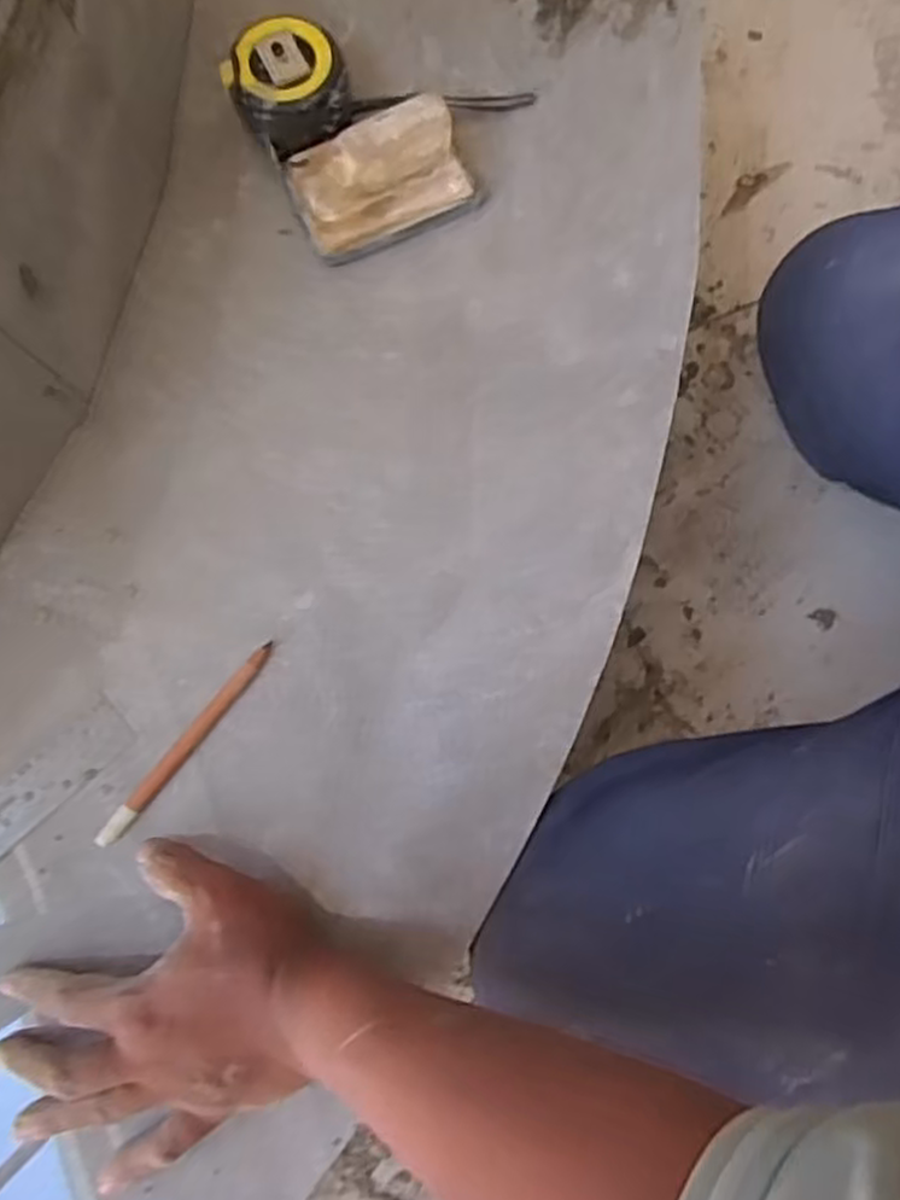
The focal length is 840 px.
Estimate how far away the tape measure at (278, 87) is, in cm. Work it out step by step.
Opposite edges: (258, 20), (319, 142)
Real span parallel to the image plane ≈ 8.2 cm
Span in pixels = √((319 − 258)² + (142 − 20)²) = 136 px
Depth = focal length × real span / span in pixels = 840 × 8.2 / 136 = 50.6 cm
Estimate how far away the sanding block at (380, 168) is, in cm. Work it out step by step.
Opposite edges: (294, 211), (454, 137)
Real span parallel to the image plane ≈ 10.3 cm
Span in pixels = √((454 − 294)² + (211 − 137)²) = 176 px
Depth = focal length × real span / span in pixels = 840 × 10.3 / 176 = 49.2 cm
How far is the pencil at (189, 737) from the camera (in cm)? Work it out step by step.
Opposite edges: (273, 642), (99, 847)
Real span parallel to the image plane ≈ 14.3 cm
Span in pixels = √((273 − 99)² + (847 − 642)²) = 269 px
Depth = focal length × real span / span in pixels = 840 × 14.3 / 269 = 44.7 cm
